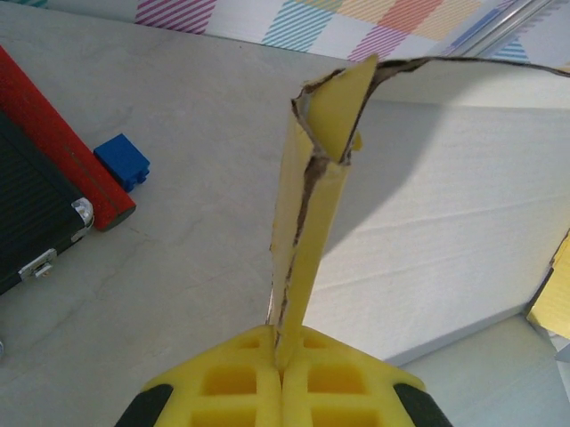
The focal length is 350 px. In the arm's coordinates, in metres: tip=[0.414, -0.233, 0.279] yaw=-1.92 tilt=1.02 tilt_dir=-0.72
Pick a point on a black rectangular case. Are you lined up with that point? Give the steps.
Black rectangular case: at (27, 213)
Where the gripper would land if it went straight down: (125, 375)
Offset right in the picture ~ -0.091 m
Offset up in the picture ~ 0.097 m
Picture right, in the arm's axes = (cos(yaw), sin(yaw)) = (cos(-1.92), sin(-1.92)) = (-0.342, -0.940)
Picture up, in the arm's axes = (-sin(yaw), cos(yaw)) = (0.940, -0.342)
Move = offset right * picture right + offset up * picture up = -0.091 * (-0.342, -0.940) + 0.097 * (0.940, -0.342) = (0.122, 0.052) m
Goal = tip + move = (0.414, -0.233) + (0.122, 0.052) = (0.536, -0.181) m
Distance to move = sqrt(0.122**2 + 0.052**2) = 0.133 m
Lined up (within 0.02 m)? 0.133 >= 0.02, so no
